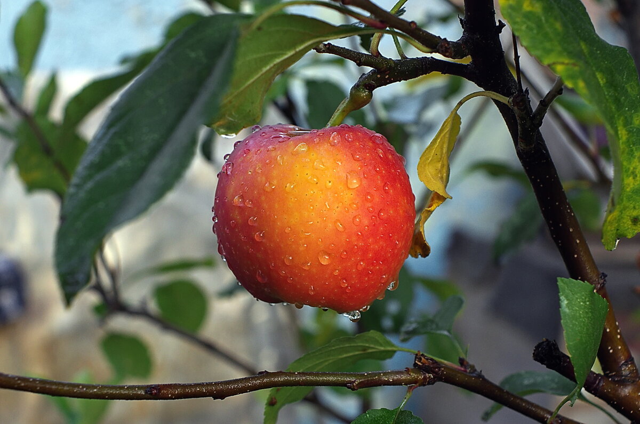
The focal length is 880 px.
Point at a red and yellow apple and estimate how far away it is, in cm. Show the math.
Location: (314, 214)
Edges: (215, 197), (410, 232)
Span in pixels = √((410 - 215)² + (232 - 197)²) = 198 px
Physical span ≈ 6.9 cm
Depth = focal length · physical span / span in pixels = 880 · 6.9 / 198 = 30.7 cm
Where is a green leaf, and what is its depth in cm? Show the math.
Location: (144, 143)
Edges: (60, 278), (230, 15)
Span in pixels = √((230 - 60)² + (278 - 15)²) = 313 px
Physical span ≈ 9.2 cm
Depth = focal length · physical span / span in pixels = 880 · 9.2 / 313 = 25.9 cm
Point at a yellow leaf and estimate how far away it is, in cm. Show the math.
Location: (439, 156)
Edges: (430, 190), (454, 109)
Span in pixels = √((454 - 430)² + (190 - 109)²) = 84 px
Physical span ≈ 3.0 cm
Depth = focal length · physical span / span in pixels = 880 · 3.0 / 84 = 31.4 cm
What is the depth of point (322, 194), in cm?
30.3
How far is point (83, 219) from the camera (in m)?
0.27
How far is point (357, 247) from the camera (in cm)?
30.7
